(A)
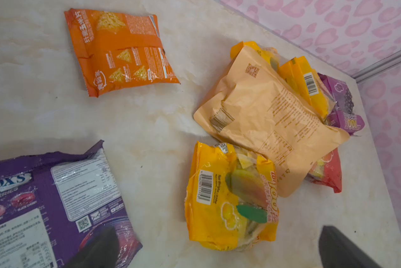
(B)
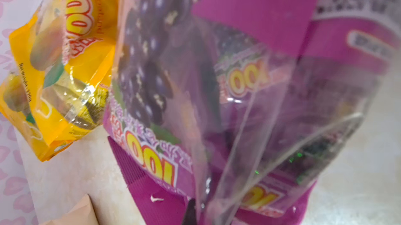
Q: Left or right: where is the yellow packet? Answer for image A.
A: Right
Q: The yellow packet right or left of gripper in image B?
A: Left
